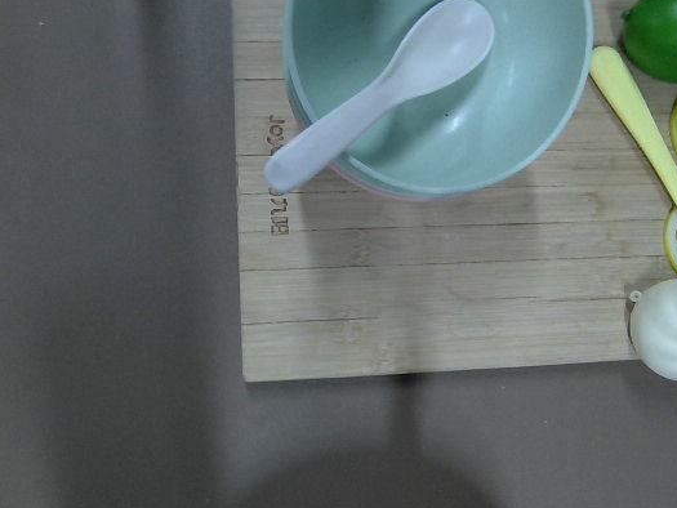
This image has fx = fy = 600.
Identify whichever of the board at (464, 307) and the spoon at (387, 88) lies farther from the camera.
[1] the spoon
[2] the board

2

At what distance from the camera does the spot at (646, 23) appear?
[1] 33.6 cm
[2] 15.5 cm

1

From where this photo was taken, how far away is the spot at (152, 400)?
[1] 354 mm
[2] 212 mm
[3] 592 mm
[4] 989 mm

1

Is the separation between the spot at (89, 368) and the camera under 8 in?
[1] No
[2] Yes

1

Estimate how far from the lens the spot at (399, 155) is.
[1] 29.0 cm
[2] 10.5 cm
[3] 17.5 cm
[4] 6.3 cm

1

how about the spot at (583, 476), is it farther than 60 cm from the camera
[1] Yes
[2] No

2

